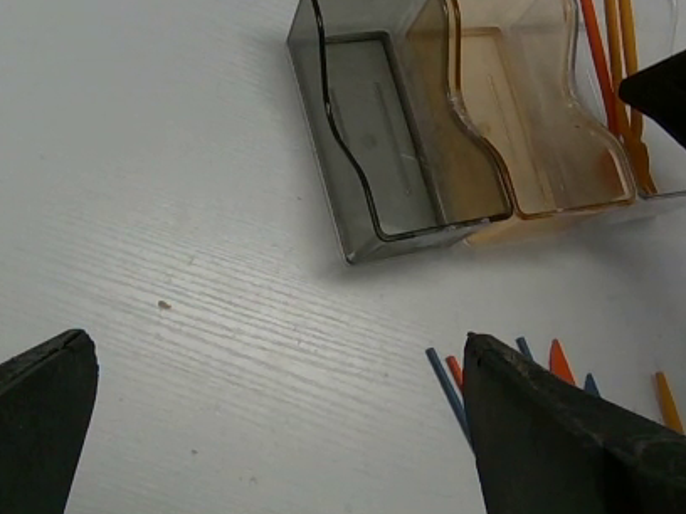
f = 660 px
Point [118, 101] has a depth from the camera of 376 mm.
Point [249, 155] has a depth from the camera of 391 mm.
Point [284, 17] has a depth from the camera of 425 mm.
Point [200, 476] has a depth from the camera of 335 mm.
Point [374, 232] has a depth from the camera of 337 mm.
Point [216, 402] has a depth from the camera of 347 mm.
